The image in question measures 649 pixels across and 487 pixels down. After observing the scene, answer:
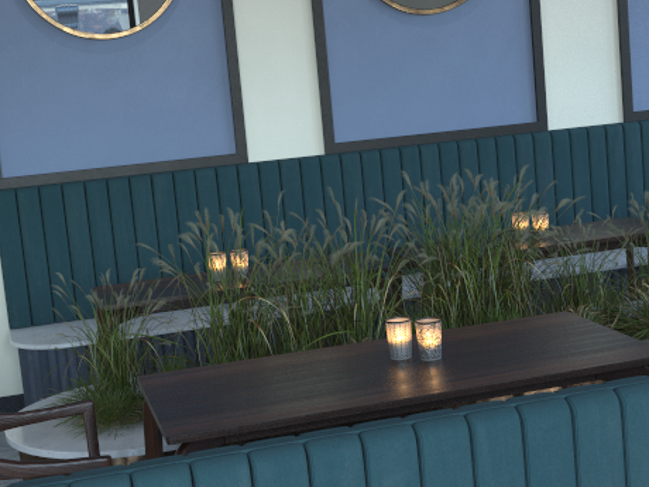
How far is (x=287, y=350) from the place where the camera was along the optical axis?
4551mm

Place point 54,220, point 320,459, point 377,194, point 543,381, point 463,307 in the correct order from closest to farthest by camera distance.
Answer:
point 320,459, point 543,381, point 463,307, point 54,220, point 377,194

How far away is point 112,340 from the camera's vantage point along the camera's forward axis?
4413mm

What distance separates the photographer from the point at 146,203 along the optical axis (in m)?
6.42

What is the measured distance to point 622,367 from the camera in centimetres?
349

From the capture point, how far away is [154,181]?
642 centimetres

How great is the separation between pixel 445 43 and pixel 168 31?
1.50 metres

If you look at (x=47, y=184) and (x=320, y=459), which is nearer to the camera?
(x=320, y=459)

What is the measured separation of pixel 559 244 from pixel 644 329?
0.48 meters

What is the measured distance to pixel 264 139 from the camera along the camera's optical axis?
21.7 feet

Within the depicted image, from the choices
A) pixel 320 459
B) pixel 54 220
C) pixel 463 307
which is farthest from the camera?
pixel 54 220

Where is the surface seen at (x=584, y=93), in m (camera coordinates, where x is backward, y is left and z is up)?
(-7.05, -1.48, 0.85)

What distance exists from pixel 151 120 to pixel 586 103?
2453 mm

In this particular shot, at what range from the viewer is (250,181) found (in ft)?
21.5

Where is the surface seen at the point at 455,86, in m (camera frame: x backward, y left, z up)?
(-6.85, -0.72, 0.86)

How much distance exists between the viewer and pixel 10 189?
6266 mm

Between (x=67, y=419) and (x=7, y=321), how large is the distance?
6.85 ft

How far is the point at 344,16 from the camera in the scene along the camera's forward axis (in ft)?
21.8

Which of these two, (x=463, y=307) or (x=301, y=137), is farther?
(x=301, y=137)

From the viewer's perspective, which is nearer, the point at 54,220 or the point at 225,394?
the point at 225,394

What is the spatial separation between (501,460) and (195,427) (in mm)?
1045

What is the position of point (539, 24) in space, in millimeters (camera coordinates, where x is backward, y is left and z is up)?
(-6898, -1195, 1214)

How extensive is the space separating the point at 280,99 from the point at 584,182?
181 cm
